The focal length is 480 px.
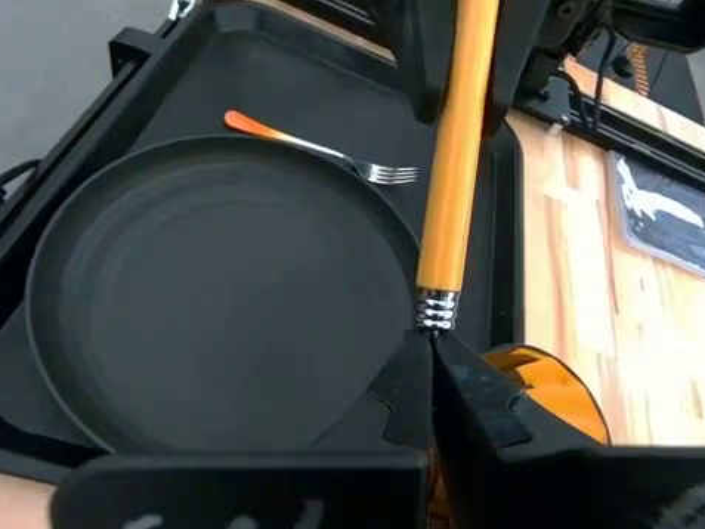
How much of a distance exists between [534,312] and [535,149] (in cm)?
22.8

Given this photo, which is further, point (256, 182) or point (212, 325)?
point (256, 182)

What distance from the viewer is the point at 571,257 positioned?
47.4cm

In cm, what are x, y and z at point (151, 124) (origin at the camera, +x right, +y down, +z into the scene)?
(-16.3, -11.4, 40.1)

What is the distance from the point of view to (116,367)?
0.905 feet

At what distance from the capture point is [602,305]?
45.2 cm

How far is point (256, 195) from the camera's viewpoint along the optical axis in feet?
1.232

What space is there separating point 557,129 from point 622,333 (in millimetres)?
270

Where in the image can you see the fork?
(318, 145)

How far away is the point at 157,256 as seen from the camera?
32.3cm

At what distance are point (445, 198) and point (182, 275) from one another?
260 mm

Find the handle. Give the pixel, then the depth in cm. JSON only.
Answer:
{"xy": [450, 163], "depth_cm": 9.4}

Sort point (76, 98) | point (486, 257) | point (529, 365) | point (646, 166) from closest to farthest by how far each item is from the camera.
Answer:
point (529, 365) → point (486, 257) → point (646, 166) → point (76, 98)

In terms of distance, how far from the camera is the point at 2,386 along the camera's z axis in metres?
0.270

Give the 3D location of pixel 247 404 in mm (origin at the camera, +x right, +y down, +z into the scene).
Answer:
(-62, 83, 290)

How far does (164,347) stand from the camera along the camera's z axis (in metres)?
0.292

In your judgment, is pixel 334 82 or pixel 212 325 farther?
pixel 334 82

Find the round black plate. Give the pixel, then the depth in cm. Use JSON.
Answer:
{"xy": [215, 296], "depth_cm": 32.3}

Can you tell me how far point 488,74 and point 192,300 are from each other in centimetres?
26.2

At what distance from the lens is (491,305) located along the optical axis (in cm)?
40.7
